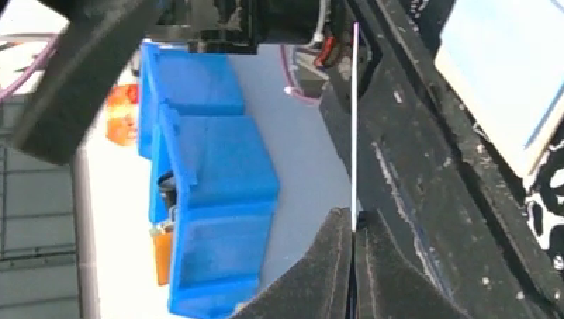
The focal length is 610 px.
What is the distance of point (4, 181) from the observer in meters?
2.616

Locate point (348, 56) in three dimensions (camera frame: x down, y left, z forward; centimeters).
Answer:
(-8.4, -5.5, 49.1)

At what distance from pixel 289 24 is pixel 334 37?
0.040 m

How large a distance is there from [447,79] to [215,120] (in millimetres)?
438

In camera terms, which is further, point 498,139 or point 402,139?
point 402,139

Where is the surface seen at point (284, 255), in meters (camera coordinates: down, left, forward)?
(0.106, -0.006, 0.693)

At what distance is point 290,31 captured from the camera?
1.677 feet

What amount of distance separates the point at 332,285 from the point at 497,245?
0.273 metres

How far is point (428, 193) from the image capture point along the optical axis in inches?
15.85

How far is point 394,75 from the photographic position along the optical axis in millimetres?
439

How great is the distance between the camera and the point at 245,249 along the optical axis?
0.743m

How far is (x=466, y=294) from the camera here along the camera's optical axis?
1.206 feet

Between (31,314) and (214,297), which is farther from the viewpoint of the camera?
(31,314)

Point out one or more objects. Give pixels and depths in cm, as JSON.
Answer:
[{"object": "blue card", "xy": [511, 34], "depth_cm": 29.4}, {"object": "thin card", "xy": [353, 132], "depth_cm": 48.4}]

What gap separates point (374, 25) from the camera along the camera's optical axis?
18.10 inches

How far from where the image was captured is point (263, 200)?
0.691m

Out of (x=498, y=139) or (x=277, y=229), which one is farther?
(x=277, y=229)

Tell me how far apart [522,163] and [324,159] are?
0.277 m
